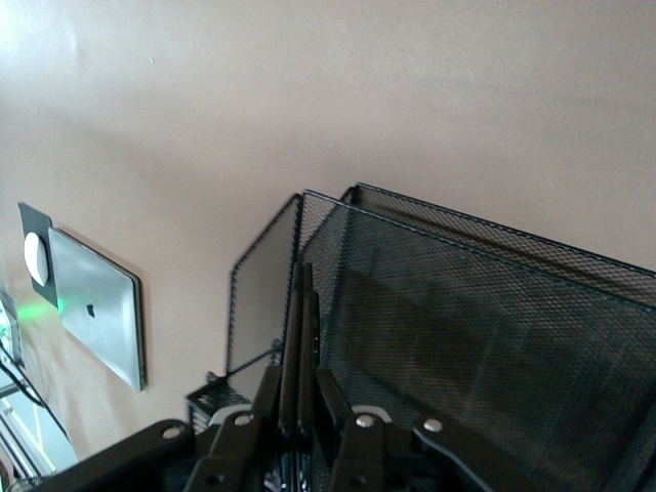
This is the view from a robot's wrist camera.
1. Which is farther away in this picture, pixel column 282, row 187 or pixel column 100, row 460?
Pixel column 282, row 187, I'd say.
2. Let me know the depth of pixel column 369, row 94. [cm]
31.0 cm or so.
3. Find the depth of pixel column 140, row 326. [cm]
Maybe 62.0 cm.
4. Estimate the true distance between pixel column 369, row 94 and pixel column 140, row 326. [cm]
Roughly 51.3 cm.
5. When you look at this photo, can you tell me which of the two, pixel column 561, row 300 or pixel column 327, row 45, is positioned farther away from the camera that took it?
Pixel column 327, row 45 is the farther one.
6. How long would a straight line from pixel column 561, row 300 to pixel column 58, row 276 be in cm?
Straight line: 85.2 cm.
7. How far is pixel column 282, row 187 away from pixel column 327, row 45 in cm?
Just about 13.1 cm.
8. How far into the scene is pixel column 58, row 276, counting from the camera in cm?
Around 76.8 cm.
